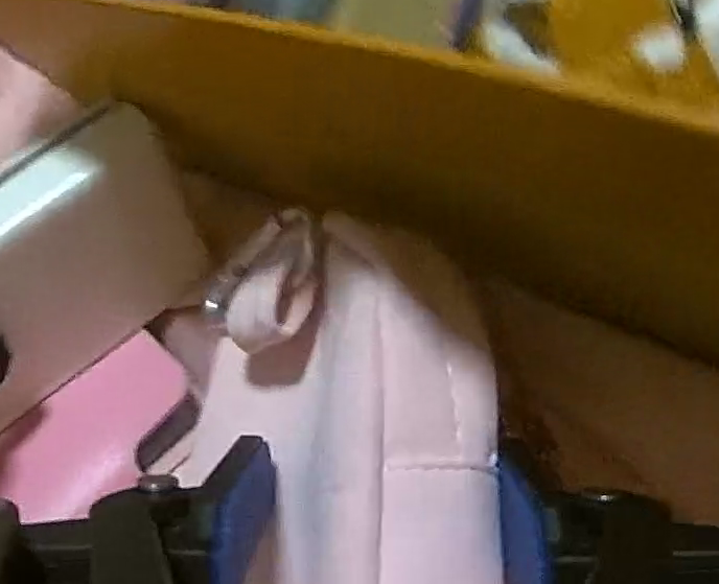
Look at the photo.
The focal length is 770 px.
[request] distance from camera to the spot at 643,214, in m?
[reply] I'd say 0.116 meters.
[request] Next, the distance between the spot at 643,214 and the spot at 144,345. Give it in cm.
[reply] Around 15.6 centimeters, point to point.
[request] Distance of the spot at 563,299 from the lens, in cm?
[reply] Approximately 18.3 centimeters.
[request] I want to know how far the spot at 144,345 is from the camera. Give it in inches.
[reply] About 8.9 inches.
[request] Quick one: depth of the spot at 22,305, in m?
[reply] Its depth is about 0.197 meters.
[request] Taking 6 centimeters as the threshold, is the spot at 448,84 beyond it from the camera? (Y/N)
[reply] Y
